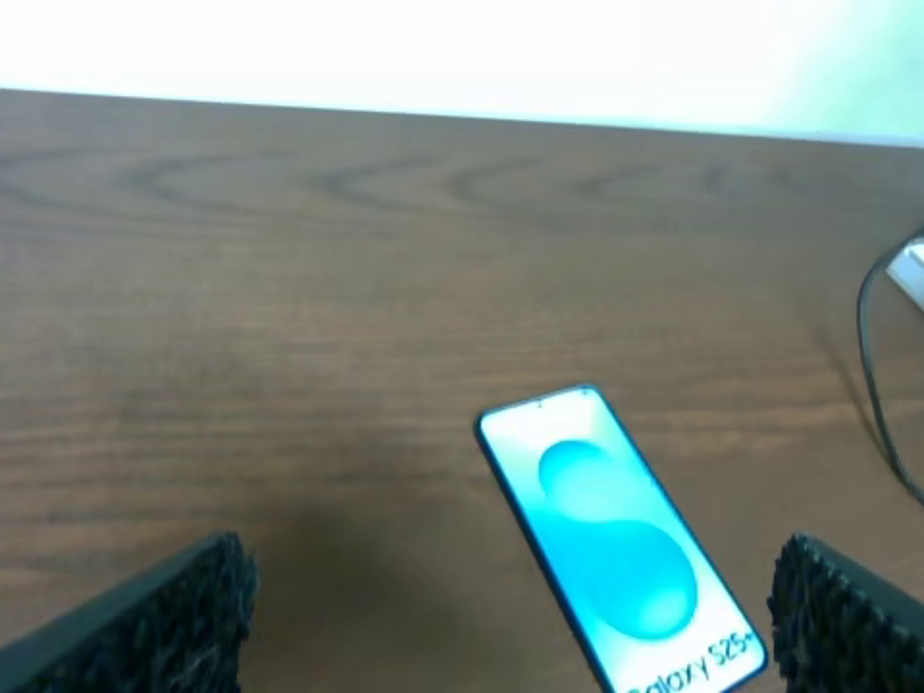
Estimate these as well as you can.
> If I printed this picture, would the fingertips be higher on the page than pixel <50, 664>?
yes
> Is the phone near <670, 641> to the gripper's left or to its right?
right
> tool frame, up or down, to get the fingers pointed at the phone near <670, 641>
down
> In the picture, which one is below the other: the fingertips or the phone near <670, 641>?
the phone near <670, 641>
